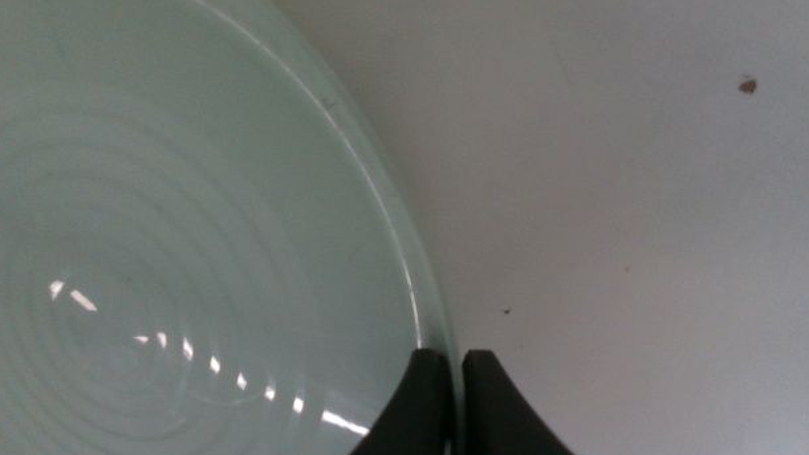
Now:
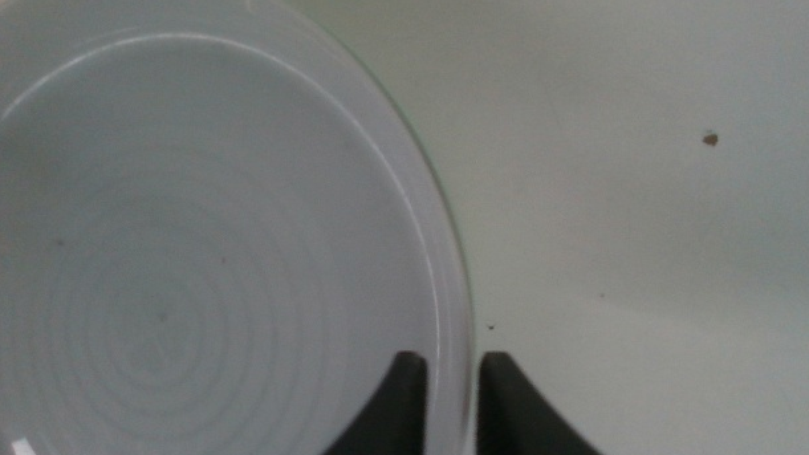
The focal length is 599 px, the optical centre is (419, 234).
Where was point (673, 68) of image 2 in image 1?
[703, 1]
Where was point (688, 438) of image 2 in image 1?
[721, 399]
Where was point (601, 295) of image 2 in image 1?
[625, 268]
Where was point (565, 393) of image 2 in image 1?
[592, 368]
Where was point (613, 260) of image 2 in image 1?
[638, 232]
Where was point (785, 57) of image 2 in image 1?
out of view
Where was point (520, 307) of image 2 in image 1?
[537, 289]
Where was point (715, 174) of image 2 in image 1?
[753, 126]
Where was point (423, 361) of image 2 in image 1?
on the gripper
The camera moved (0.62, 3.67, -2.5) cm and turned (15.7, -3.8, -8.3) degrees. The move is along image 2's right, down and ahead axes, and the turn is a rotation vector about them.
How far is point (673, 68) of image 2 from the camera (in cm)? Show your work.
Same point in image 1: (703, 1)
Lens distortion: small
With the camera's turn undone = (703, 1) rotated by (-15.7, 3.8, 8.3) degrees = (754, 215)
Disparity in y = 215 - 68 = 147 px
Pixels from centre = 215 - 234 = -19 px
Depth = (focal length · move down - pixels from centre · move ahead) / disparity = (599 · 3.67 - (-19) · (-2.5)) / 147 = (2198.33 - 47.5) / 147 = 2150.83 / 147 = 14.6 cm
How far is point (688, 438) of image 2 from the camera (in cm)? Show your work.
Same point in image 1: (721, 399)
Lens distortion: small
With the camera's turn undone = (721, 399) rotated by (-15.7, 3.8, 8.3) degrees = (775, 662)
Disparity in y = 662 - 438 = 224 px
Pixels from centre = 662 - 234 = 428 px
Depth = (focal length · move down - pixels from centre · move ahead) / disparity = (599 · 3.67 - 428 · (-2.5)) / 224 = (2198.33 - (-1070)) / 224 = 3268.33 / 224 = 14.6 cm
